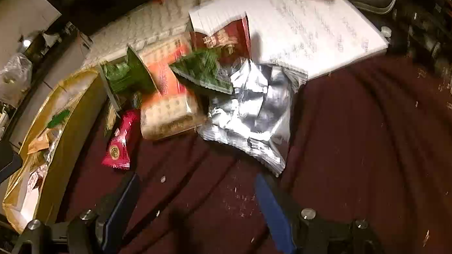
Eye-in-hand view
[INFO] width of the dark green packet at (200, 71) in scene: 3.0 centimetres
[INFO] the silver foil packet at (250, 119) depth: 12.6 centimetres
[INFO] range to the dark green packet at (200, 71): 14.4 centimetres
